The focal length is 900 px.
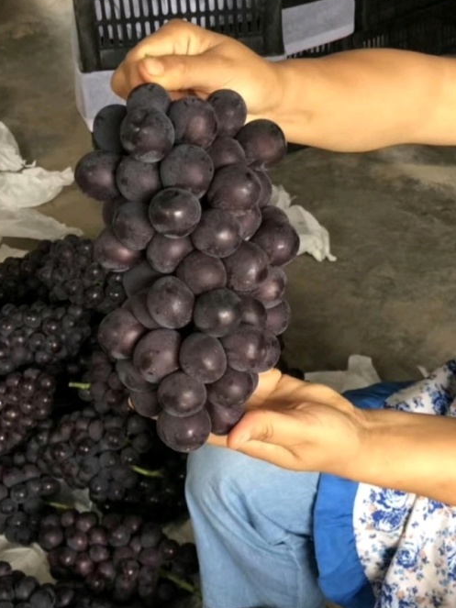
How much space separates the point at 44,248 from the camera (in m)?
2.12

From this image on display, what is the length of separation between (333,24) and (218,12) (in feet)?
1.63

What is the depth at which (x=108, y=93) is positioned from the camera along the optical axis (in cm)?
270

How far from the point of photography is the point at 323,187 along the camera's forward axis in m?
2.86

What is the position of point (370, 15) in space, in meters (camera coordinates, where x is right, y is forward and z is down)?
(0.49, 3.14, -1.00)

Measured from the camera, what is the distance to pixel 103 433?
5.65ft

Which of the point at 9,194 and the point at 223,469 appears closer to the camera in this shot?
the point at 223,469

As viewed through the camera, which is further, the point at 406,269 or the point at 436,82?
the point at 406,269

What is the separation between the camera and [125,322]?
2.93 ft

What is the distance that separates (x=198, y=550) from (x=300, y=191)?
163 centimetres

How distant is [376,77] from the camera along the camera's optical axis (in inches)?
49.7

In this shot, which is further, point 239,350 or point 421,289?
point 421,289

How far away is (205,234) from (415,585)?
67 cm

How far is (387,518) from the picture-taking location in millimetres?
1243

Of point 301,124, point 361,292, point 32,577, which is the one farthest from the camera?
point 361,292

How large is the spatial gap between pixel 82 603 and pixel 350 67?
1002 mm

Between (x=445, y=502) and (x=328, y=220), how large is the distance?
5.74 ft

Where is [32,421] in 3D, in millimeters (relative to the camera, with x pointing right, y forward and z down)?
(-395, 1804, 237)

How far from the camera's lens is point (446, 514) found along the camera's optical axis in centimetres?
123

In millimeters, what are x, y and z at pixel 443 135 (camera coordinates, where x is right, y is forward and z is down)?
(318, 1333, -249)

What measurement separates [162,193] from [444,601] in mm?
765

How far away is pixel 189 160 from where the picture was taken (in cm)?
84

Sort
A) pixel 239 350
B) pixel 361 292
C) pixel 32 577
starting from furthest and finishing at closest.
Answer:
pixel 361 292
pixel 32 577
pixel 239 350
